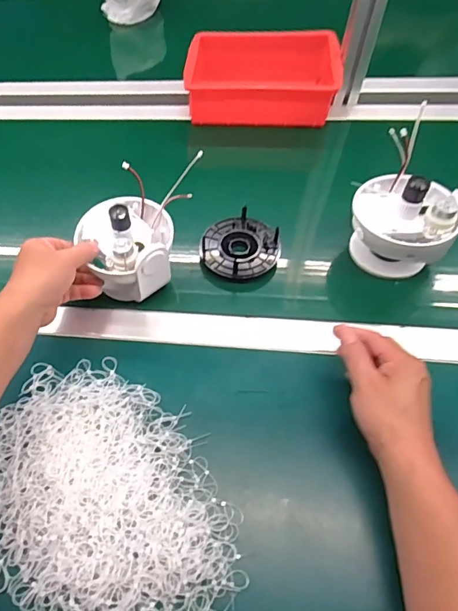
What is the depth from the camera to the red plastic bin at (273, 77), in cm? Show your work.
Edges: (183, 77), (342, 77)
Real span across the view ≈ 26.9 cm
Span in the image = 342 - 183 = 159 px
Focal length ≈ 450 px
Depth = focal length × real span / span in the image = 450 × 26.9 / 159 = 76.1 cm
